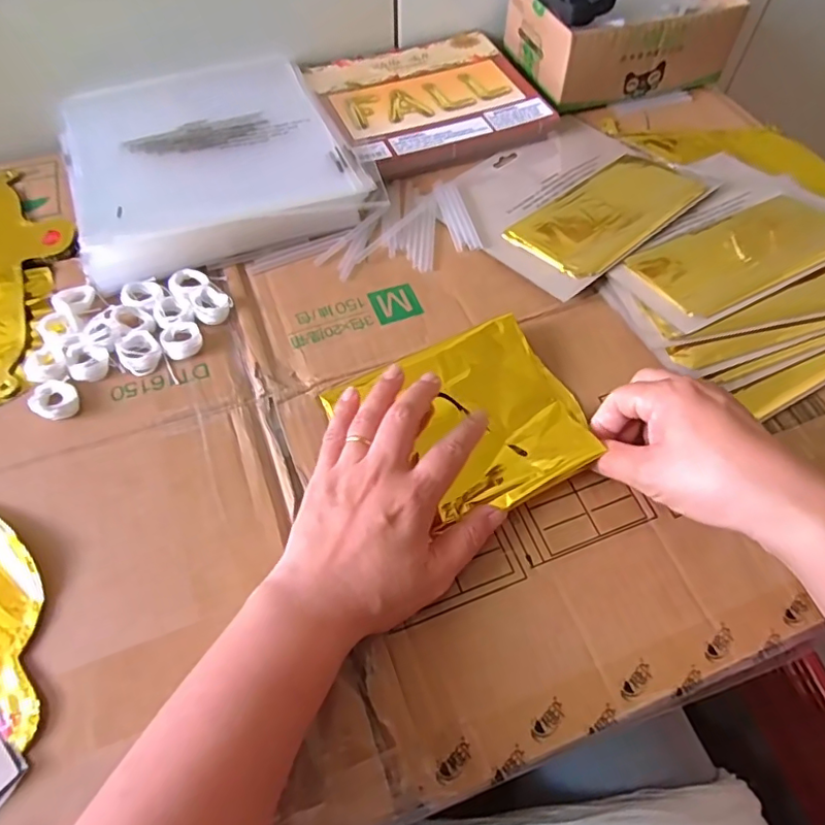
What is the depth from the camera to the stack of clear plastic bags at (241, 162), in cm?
48.3
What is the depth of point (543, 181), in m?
0.470
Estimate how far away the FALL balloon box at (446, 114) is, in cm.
54.1
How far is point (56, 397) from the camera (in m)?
0.367
